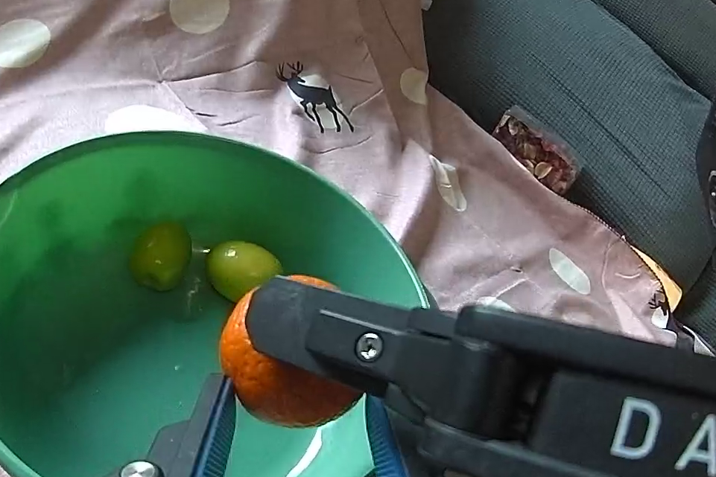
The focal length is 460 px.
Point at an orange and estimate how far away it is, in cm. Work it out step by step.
Position in the image: (277, 392)
Edge pixels: (225, 325), (325, 422)
Size in pixels = √((325 - 225)² + (422 - 325)²) = 139 px
True size ≈ 3.6 cm
Depth = focal length × true size / size in pixels = 460 × 3.6 / 139 = 11.9 cm
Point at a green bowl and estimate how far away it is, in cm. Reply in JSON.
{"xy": [66, 362], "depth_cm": 20.1}
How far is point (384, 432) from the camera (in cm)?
9.4
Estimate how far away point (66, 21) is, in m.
0.366
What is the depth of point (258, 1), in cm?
44.4
